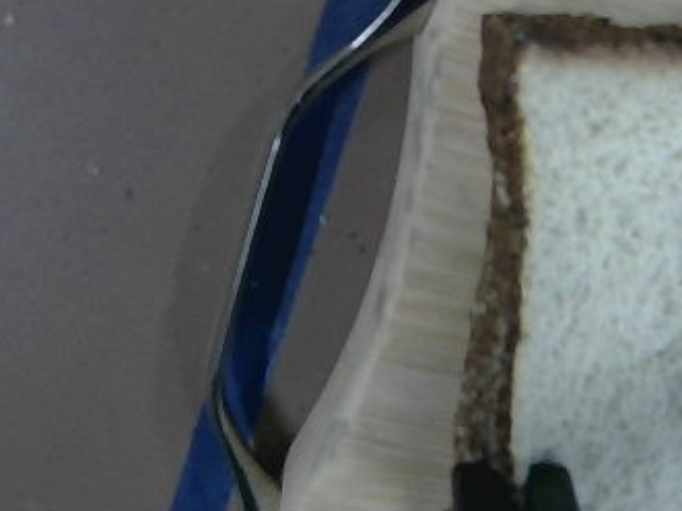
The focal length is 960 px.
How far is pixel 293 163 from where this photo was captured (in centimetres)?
15.8

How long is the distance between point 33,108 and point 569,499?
0.102 meters

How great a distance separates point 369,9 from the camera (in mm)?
149

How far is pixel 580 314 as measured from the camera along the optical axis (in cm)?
14.3

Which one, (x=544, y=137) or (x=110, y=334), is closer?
(x=544, y=137)

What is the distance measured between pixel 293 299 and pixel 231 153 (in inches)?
1.08

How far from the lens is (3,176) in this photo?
6.22 inches

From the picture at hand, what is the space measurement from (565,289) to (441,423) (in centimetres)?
3.5

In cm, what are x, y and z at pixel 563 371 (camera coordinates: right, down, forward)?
(3.4, 1.8, 14.7)

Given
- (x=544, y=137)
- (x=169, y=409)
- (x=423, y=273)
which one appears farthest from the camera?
(x=169, y=409)

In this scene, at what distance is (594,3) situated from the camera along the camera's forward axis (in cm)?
13.7

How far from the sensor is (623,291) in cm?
14.3

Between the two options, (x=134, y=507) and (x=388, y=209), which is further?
(x=134, y=507)

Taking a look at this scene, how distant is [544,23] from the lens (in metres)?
0.130

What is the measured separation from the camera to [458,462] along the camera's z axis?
0.530ft

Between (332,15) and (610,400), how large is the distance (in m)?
0.075

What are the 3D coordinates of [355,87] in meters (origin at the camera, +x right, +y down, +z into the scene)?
(0.002, -0.027, 0.153)

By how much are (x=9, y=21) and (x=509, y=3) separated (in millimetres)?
76

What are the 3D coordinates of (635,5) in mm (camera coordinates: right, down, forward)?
(44, -37, 138)

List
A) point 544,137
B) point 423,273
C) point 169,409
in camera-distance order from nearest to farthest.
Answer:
1. point 544,137
2. point 423,273
3. point 169,409

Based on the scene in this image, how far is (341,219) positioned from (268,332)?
0.079ft

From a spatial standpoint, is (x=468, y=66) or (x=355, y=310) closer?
(x=468, y=66)

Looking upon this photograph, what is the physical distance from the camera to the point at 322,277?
165mm
